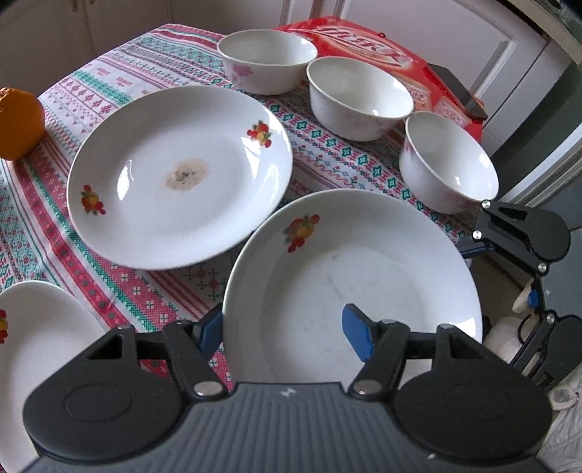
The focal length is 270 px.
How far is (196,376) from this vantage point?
6.3 centimetres

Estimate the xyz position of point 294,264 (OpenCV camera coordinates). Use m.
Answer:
(0.004, 0.013, 0.178)

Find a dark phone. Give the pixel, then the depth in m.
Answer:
(458,91), 0.397 m

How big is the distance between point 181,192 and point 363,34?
0.543 meters

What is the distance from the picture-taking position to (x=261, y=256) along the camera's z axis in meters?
0.162

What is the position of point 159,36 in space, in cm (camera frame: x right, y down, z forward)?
(-21.9, -35.5, 32.0)

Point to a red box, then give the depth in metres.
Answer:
(367, 44), 0.417 metres

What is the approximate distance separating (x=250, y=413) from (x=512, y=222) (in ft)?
0.727

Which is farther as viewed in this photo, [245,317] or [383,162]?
[383,162]

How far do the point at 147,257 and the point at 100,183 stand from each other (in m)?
0.093

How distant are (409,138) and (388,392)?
0.204 metres

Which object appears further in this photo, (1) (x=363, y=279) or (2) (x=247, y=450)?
(1) (x=363, y=279)

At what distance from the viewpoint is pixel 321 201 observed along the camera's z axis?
0.583ft

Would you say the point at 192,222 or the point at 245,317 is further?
the point at 192,222

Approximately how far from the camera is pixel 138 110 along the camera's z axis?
0.667 feet

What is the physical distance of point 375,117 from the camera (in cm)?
20.5

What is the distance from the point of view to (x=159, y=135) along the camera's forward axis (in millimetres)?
222

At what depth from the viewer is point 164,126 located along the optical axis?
0.221 m

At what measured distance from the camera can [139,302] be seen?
16.6cm
